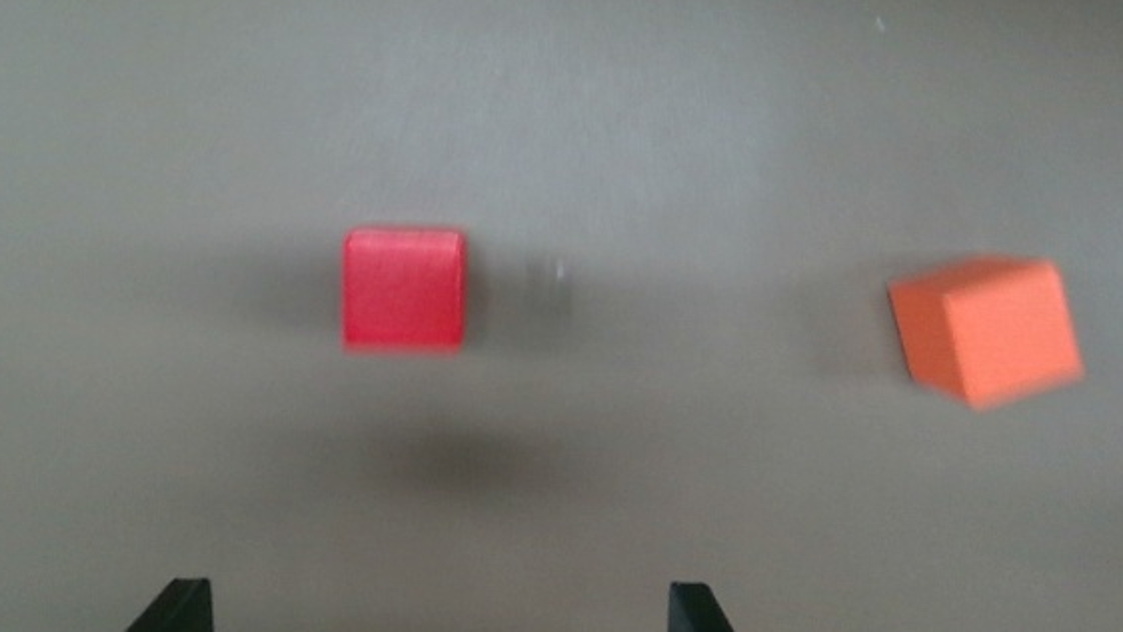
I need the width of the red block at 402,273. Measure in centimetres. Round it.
~5 centimetres
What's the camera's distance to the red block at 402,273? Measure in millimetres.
~333 millimetres
